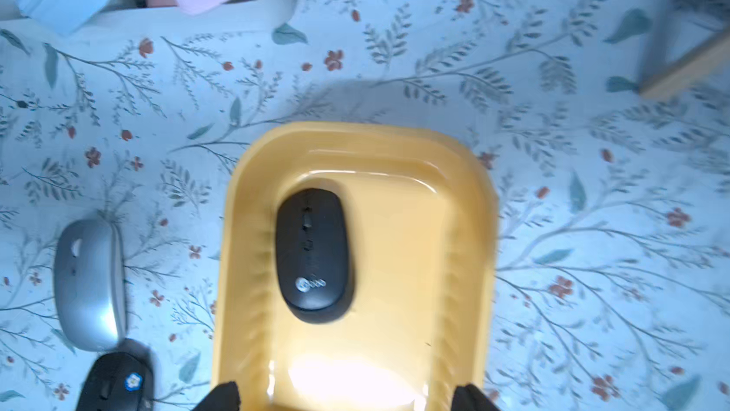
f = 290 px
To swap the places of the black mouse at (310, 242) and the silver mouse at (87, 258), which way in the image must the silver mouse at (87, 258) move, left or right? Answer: right
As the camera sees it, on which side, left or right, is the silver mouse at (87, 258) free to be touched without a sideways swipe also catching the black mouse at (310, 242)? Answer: left
